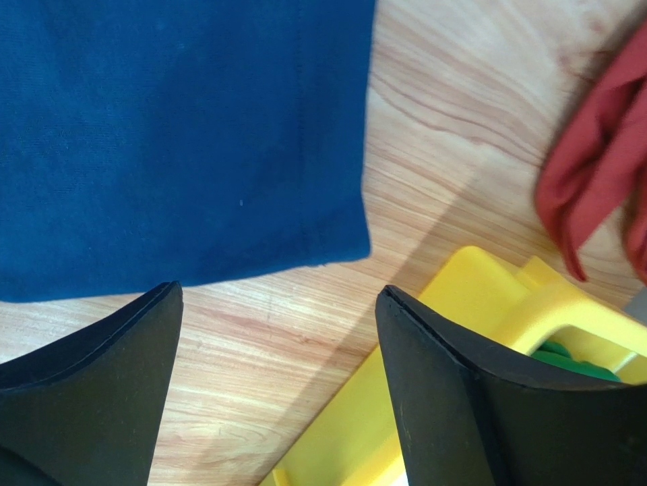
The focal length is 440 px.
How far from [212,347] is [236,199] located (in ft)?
0.26

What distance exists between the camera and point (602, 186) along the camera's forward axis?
209mm

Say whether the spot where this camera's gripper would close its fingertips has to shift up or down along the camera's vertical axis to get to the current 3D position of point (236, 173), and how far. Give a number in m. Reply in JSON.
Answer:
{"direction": "up", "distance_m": 0.042}

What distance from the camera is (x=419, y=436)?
106mm

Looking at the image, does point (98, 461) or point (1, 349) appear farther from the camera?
point (1, 349)

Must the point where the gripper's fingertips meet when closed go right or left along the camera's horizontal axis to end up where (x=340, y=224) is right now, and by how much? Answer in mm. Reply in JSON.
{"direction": "right", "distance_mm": 23}

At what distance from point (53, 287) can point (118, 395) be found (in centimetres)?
9.1

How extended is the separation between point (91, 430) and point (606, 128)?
0.720 feet

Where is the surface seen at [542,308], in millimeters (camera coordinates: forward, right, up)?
(165, 78, -24)

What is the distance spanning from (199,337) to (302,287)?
0.175 ft

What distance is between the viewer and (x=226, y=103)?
14.2 cm

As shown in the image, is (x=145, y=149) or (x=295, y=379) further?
(x=295, y=379)

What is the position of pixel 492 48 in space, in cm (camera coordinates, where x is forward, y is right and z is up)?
(16.6, 6.2, 7.2)

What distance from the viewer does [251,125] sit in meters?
0.15

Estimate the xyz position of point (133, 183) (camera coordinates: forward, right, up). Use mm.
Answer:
(146, -67, 21)

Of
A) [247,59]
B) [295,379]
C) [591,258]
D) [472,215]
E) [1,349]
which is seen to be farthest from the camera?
[591,258]

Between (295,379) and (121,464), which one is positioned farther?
(295,379)

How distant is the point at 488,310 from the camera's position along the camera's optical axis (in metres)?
0.19

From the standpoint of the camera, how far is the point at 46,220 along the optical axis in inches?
5.58

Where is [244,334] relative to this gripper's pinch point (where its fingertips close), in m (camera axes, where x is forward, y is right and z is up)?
(0.056, -0.022, -0.027)

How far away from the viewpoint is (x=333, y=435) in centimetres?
24.1

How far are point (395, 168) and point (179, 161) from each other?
86mm

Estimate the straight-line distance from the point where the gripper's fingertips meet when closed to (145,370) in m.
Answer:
0.05

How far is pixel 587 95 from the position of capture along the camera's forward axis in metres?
0.19

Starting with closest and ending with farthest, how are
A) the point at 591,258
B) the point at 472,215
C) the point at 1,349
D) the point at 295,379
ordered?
the point at 1,349, the point at 472,215, the point at 295,379, the point at 591,258

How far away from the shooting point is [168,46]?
0.13 metres

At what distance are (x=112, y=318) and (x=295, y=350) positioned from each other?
0.13 metres
